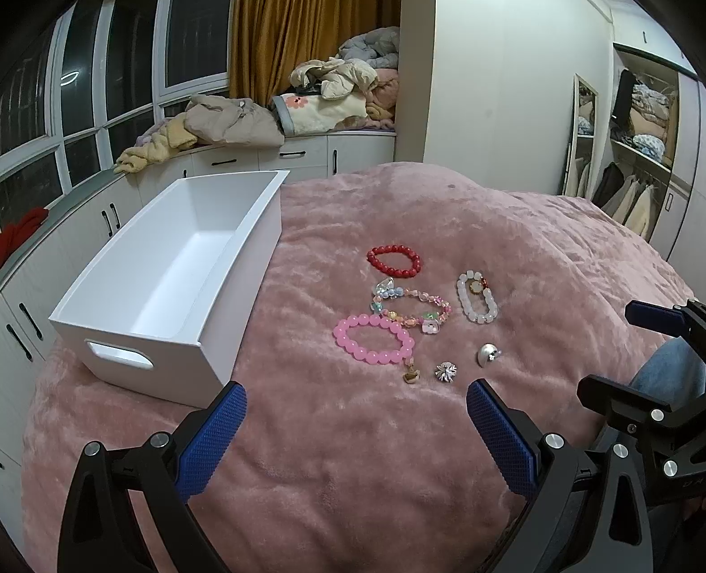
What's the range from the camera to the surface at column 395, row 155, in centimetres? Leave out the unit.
139.8
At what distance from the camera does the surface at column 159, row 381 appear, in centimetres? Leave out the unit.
16.8
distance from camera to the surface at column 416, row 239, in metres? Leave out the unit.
0.393
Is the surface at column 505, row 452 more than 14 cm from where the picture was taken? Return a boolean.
False
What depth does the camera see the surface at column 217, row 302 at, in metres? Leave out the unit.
0.184
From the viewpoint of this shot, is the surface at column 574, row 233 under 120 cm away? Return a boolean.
True
